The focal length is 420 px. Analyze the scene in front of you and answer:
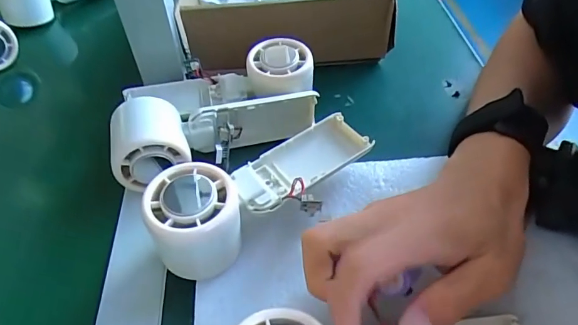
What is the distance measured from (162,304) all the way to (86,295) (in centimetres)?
43.8

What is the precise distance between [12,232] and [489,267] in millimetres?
600

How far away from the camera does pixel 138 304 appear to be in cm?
26.7

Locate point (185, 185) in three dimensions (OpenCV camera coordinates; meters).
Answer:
(-0.063, 0.014, 0.256)

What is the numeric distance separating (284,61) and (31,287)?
0.497 meters

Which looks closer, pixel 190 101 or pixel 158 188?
pixel 158 188

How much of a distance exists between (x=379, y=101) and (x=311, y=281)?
23.5 centimetres

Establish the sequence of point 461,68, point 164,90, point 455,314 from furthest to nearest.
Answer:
point 461,68 > point 164,90 > point 455,314

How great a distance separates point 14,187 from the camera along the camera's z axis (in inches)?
21.47

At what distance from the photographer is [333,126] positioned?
329 millimetres

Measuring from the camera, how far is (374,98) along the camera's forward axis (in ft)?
1.313

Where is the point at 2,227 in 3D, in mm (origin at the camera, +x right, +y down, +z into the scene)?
(-382, 86, 562)

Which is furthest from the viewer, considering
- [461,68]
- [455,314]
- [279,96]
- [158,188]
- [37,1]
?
[37,1]

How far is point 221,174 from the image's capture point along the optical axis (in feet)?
0.864

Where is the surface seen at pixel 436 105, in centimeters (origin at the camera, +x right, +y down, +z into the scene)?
(13.9, -5.4, 39.8)

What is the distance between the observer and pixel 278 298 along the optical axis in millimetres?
266

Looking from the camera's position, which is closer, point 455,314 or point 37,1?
point 455,314

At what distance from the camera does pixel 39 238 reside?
585 mm

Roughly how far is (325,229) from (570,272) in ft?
0.544

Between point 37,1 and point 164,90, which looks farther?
point 37,1

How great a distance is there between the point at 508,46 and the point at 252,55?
8.69 inches

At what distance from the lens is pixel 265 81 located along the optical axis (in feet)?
1.139

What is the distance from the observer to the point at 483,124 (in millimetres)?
282
